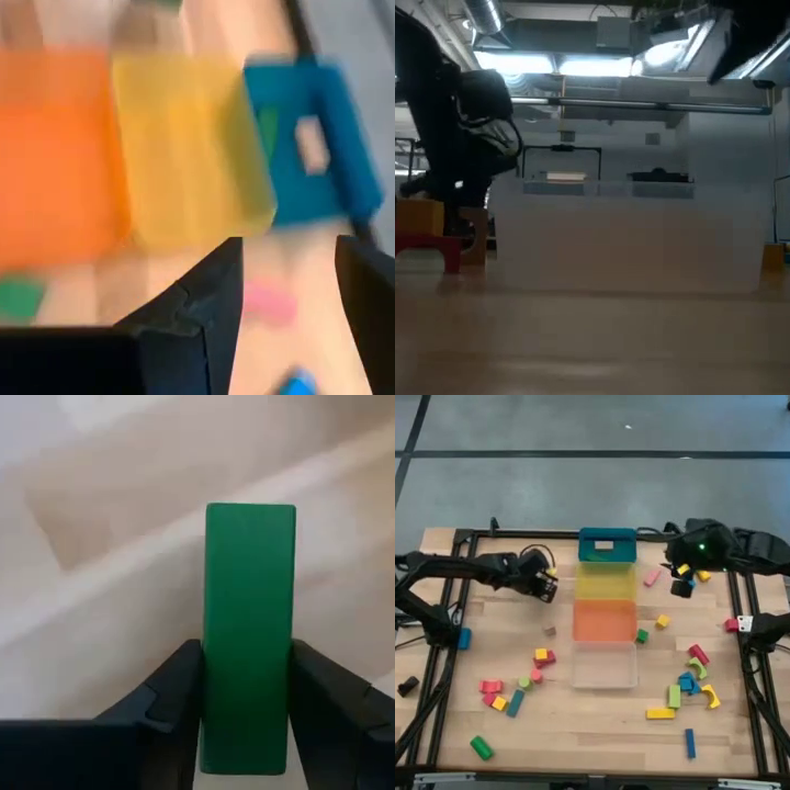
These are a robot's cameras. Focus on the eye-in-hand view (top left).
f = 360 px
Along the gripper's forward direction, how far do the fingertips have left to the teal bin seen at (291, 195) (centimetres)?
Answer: roughly 29.6 centimetres
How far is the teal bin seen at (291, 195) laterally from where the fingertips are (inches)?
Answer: right by 1.3 inches
